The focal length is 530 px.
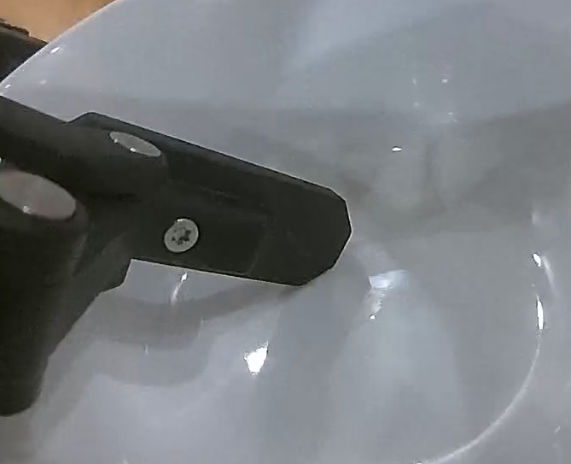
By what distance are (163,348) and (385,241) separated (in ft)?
0.17

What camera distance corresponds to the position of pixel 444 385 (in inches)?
3.66

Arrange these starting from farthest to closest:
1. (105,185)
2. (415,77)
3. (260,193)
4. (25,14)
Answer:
1. (25,14)
2. (415,77)
3. (260,193)
4. (105,185)

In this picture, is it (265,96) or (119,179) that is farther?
(265,96)

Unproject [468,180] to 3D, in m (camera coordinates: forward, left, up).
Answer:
(0.109, -0.039, 0.011)

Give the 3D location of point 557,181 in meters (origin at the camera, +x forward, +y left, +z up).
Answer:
(0.097, -0.055, 0.010)

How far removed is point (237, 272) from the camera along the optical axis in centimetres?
8.9

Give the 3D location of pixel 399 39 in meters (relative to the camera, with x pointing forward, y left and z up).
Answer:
(0.105, -0.024, 0.041)

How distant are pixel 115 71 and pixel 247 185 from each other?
0.04 meters

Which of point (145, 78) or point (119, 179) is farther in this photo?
point (145, 78)

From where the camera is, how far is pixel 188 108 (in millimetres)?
107

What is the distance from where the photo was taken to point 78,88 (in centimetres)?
9.3

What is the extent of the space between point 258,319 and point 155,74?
5.5cm

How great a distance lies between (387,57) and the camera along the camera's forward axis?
0.351 ft

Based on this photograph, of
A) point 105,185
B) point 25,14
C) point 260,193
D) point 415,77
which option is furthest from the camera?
point 25,14

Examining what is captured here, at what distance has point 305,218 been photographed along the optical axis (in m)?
0.10

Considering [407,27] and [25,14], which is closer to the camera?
[407,27]

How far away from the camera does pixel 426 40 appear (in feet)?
0.34

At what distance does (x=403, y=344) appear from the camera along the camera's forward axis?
100mm

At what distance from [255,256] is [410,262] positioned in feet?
0.12

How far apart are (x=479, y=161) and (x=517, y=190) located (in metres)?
0.01

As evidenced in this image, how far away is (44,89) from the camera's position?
0.289 ft

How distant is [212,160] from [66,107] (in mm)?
35
